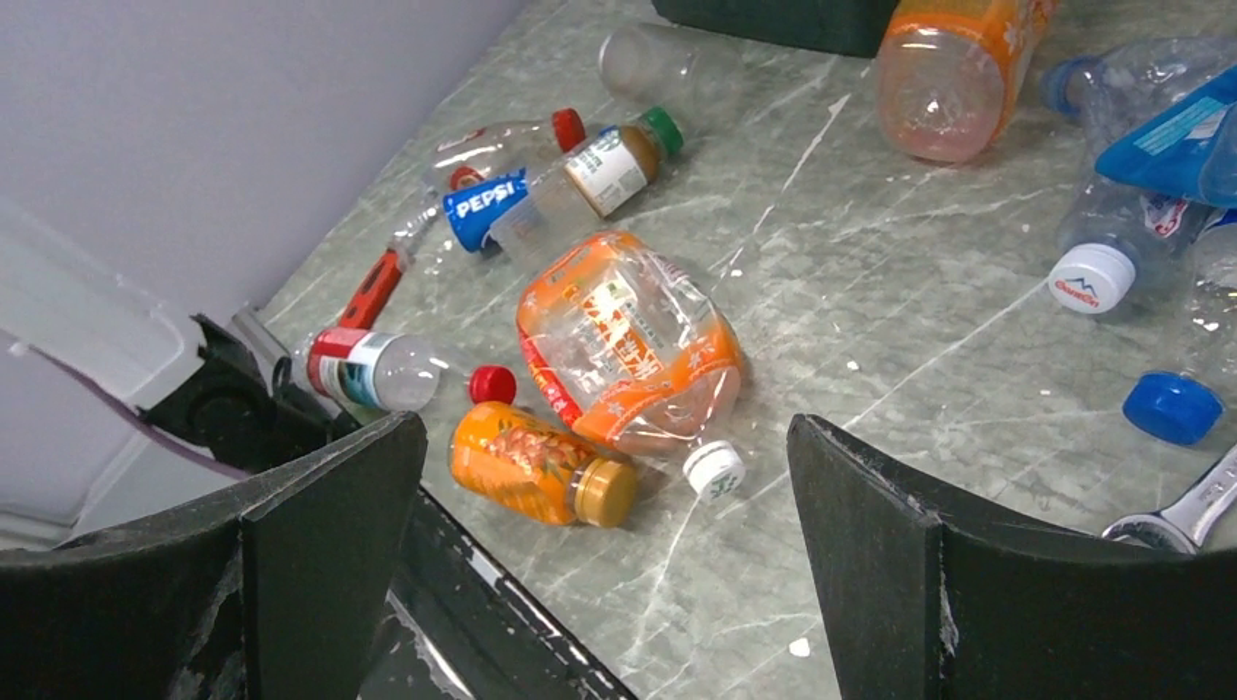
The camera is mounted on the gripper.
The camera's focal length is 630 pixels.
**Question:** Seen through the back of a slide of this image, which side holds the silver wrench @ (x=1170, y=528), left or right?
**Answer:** Left

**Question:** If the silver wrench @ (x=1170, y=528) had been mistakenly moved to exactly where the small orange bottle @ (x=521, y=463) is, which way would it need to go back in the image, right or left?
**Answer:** Right

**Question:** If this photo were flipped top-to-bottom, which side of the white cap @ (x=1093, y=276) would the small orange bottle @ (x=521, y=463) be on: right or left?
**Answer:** Left

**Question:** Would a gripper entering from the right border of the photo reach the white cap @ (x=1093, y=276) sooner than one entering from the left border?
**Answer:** Yes

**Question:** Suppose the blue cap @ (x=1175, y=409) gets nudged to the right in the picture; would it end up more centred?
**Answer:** No

